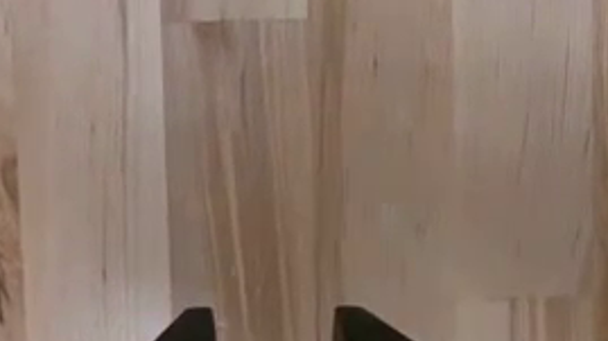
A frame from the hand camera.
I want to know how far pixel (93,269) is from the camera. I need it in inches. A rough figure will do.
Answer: 8
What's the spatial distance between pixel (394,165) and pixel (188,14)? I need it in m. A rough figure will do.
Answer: 0.08
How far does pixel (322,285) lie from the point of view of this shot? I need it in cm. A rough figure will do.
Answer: 23
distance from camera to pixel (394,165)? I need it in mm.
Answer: 230
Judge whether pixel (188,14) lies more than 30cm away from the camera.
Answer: no
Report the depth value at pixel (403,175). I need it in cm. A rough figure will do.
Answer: 23
